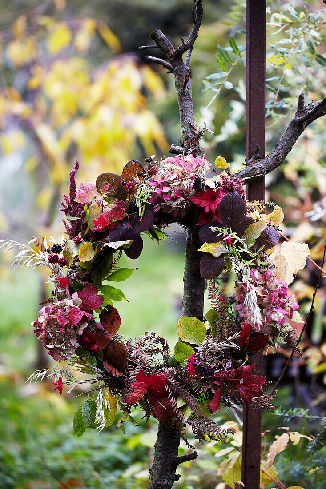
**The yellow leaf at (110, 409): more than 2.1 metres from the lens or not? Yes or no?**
No.

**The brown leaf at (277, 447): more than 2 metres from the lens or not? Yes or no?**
No.

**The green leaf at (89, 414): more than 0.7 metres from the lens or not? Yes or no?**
Yes.

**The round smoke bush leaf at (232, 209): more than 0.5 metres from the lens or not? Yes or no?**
Yes.

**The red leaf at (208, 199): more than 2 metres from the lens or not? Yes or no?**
No.

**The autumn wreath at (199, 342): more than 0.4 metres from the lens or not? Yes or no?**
Yes.

